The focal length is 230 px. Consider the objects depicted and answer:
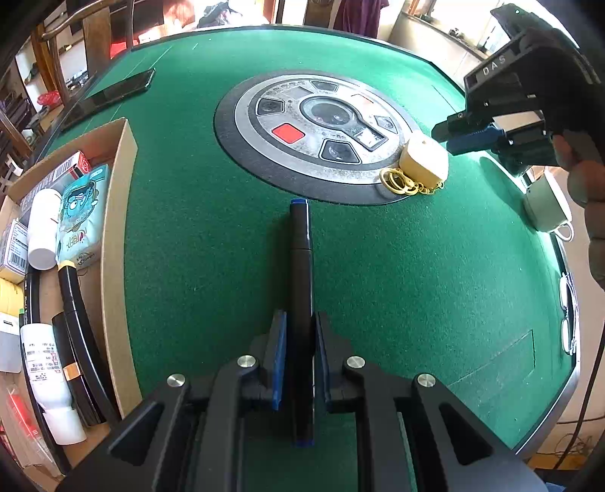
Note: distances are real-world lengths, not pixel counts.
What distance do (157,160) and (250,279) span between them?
130mm

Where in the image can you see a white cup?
[545,204]

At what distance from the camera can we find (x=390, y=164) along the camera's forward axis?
185 mm

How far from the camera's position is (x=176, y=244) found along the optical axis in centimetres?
13.2

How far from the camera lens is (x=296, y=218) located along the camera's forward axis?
0.140 meters

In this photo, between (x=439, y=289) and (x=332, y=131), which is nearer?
(x=439, y=289)

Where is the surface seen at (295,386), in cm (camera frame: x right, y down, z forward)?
(-0.3, 6.5, 10.3)

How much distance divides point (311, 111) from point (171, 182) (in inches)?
5.75

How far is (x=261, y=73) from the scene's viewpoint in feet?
0.722

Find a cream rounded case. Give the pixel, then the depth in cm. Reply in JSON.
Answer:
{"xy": [424, 159], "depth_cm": 16.8}

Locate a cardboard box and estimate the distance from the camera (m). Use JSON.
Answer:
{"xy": [117, 212], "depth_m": 0.112}

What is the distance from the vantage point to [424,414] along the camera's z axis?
4.9 cm

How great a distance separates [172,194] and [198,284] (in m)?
0.071

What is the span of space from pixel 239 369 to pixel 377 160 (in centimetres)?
18.8

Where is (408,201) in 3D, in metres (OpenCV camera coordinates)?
(0.088, -0.045, 0.173)

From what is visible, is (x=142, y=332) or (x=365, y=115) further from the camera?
(x=365, y=115)

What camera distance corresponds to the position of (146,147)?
157 millimetres

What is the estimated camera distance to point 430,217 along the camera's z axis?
17.0 centimetres

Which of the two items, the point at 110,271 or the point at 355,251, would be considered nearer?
the point at 110,271

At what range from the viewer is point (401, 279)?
0.145 m

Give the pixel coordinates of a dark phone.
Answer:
(121, 89)

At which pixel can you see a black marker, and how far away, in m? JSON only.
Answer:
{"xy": [301, 265], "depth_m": 0.129}
